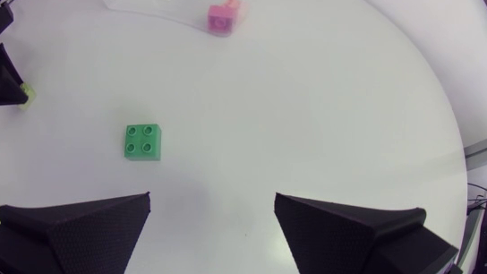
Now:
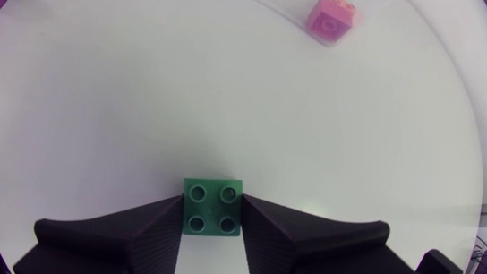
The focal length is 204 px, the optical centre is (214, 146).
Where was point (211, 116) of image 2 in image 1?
[145, 95]
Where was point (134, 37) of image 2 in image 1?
[100, 60]
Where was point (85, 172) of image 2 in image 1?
[76, 141]
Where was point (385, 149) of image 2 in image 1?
[283, 95]
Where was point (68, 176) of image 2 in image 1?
[65, 146]
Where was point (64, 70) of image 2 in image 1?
[59, 86]
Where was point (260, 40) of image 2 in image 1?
[174, 46]
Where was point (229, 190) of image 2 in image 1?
[148, 128]
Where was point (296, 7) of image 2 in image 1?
[203, 17]
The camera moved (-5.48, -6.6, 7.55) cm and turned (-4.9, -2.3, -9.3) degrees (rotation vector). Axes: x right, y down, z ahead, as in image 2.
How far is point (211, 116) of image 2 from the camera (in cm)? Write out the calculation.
Same point in image 1: (145, 95)
Lens distortion: too large to triangulate
Depth ≈ 13.2 cm
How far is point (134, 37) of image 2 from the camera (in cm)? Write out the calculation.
Same point in image 1: (100, 60)
Lens distortion: too large to triangulate
Depth ≈ 14.0 cm
